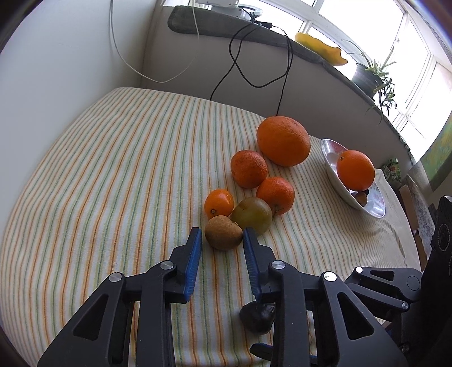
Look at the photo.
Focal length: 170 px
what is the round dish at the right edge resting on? the striped tabletop
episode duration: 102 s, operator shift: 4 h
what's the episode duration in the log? The episode duration is 102 s.
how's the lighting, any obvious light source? It's well lit, with bright daylight coming through the windows at the upper right.
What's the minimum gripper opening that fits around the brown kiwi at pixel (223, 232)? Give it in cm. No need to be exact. 3 centimetres
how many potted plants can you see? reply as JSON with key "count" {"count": 1}
